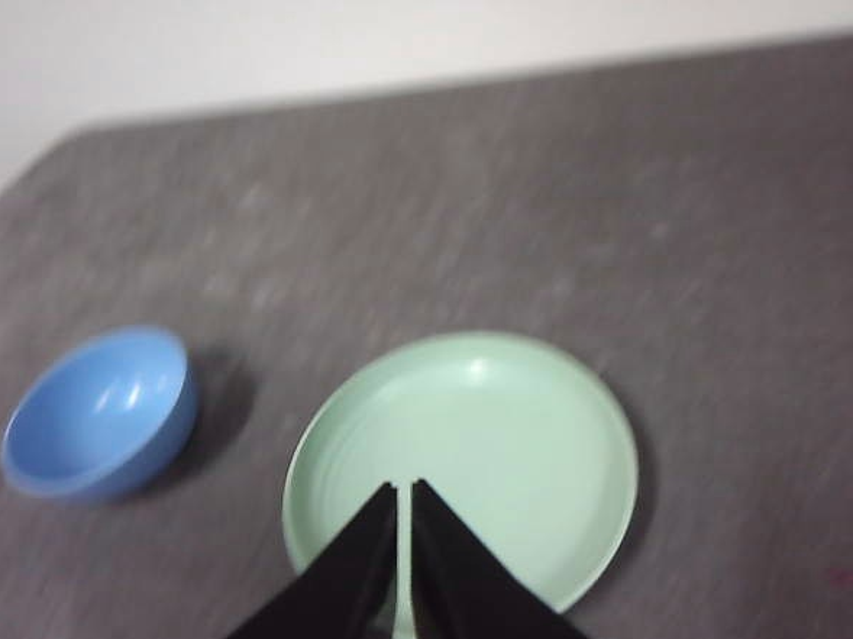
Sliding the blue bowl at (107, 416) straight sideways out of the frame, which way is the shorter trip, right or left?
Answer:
left
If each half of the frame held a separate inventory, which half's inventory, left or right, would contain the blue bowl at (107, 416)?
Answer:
left
